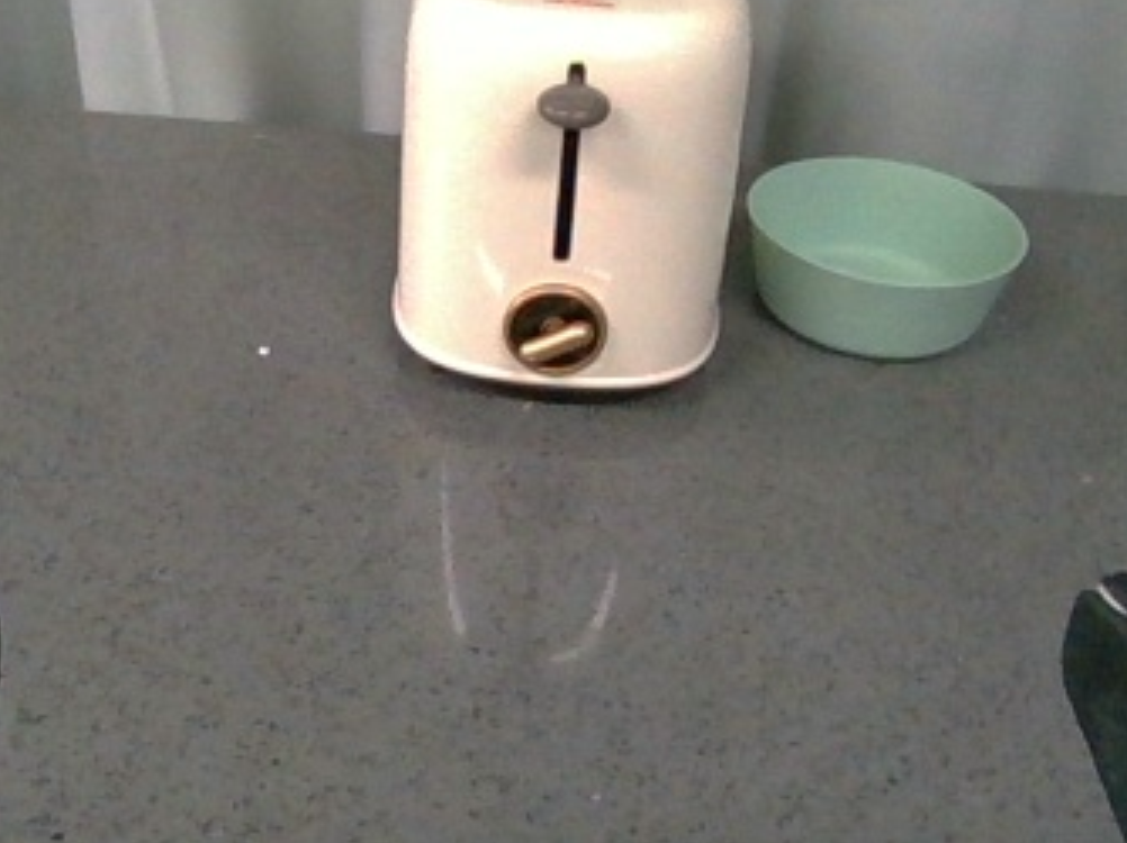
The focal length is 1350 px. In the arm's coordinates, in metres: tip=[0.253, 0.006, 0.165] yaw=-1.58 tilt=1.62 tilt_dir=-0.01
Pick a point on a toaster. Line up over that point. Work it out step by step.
Toaster: at (571, 99)
Where the gripper would land: below the image
Offset right in the image: about 0.051 m
Offset up in the image: about 0.357 m
Image right, in the arm's axes = (cos(yaw), sin(yaw)) = (cos(-1.58), sin(-1.58)) = (-0.009, -1.000)
Image up, in the arm's axes = (-sin(yaw), cos(yaw)) = (1.000, -0.009)
Move = offset right * image right + offset up * image up = 0.051 * (-0.009, -1.000) + 0.357 * (1.000, -0.009) = (0.357, -0.054) m
New position = tip + move = (0.253, 0.006) + (0.357, -0.054) = (0.610, -0.048) m
Distance to move = sqrt(0.357^2 + (-0.054)^2) = 0.361 m
Lined up before the move (within 0.02 m)? 0.361 >= 0.02, so no
